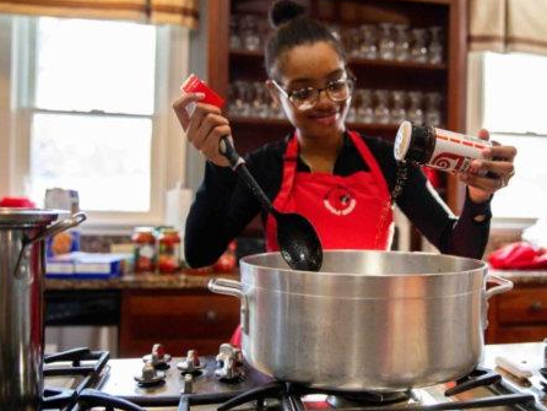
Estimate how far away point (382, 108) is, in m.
2.459
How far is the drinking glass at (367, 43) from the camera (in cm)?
246.7
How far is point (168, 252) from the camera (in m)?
2.119
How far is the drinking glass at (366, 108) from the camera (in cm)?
244.4
